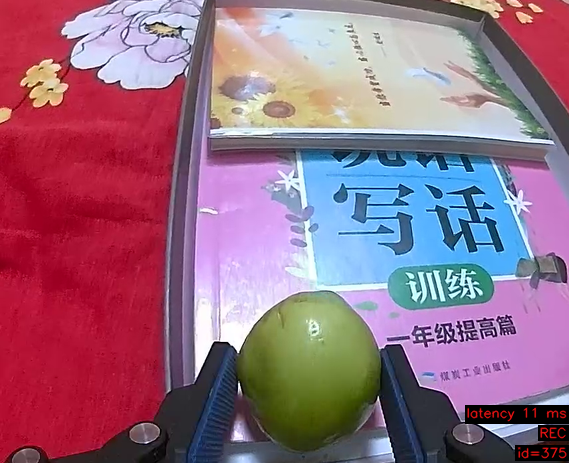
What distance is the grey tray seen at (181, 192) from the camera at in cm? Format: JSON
{"answer_cm": 15.5}
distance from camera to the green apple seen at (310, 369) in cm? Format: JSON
{"answer_cm": 9.6}
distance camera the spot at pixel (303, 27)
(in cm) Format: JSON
{"answer_cm": 25.8}
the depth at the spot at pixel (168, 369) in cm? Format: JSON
{"answer_cm": 11.0}
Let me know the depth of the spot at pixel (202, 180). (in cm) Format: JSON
{"answer_cm": 18.7}
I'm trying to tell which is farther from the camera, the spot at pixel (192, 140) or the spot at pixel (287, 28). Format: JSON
{"answer": "spot at pixel (287, 28)"}
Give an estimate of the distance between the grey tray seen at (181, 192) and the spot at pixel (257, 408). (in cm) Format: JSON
{"answer_cm": 8.7}
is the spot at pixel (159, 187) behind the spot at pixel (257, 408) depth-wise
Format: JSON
{"answer": true}
